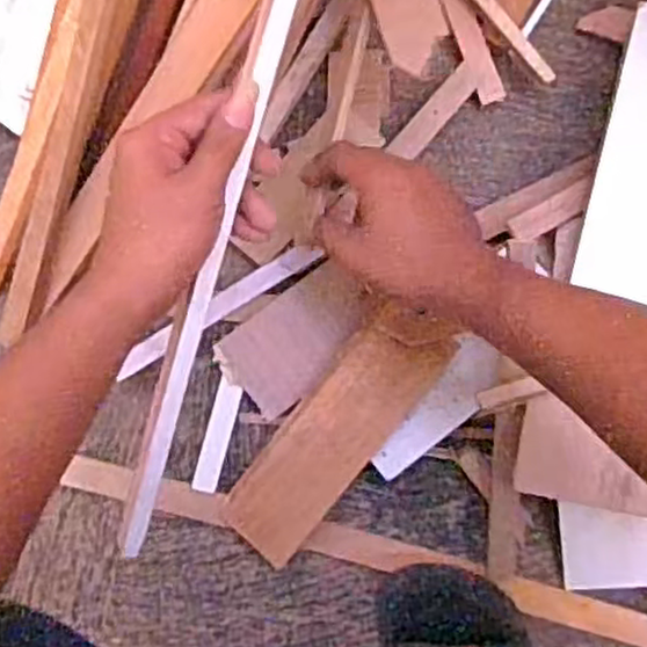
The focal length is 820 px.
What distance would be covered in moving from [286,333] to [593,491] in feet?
0.879

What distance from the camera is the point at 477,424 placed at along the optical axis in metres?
0.653

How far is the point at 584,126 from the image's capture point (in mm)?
681

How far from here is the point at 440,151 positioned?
2.208 ft

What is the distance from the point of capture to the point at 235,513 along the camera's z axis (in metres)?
0.683

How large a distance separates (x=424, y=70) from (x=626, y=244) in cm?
19.3

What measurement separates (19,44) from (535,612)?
0.620 metres

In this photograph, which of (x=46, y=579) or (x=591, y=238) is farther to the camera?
(x=46, y=579)

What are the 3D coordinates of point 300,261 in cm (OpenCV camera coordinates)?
(-1.8, -5.0, 66.1)

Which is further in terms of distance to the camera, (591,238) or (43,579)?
(43,579)

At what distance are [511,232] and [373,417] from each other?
18.0cm

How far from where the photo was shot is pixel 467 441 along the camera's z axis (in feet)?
2.182

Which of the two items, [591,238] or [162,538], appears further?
[162,538]

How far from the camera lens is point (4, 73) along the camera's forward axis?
65.3 cm

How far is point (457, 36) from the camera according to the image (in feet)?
2.139

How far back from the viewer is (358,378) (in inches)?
26.14

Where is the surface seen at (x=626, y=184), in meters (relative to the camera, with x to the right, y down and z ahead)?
(0.221, -0.102, 0.611)

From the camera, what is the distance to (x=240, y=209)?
1.593 feet

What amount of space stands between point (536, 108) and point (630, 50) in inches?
3.33

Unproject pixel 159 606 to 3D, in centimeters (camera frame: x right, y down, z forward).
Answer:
(-14.0, 24.1, 70.9)

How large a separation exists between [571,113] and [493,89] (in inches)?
2.74
